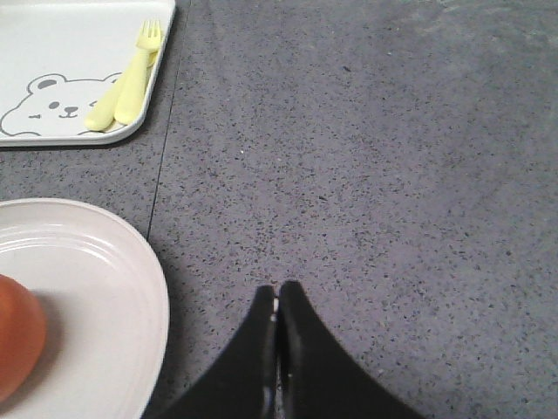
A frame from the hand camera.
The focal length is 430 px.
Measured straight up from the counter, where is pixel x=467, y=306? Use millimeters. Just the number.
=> 0
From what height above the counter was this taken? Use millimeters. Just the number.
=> 236
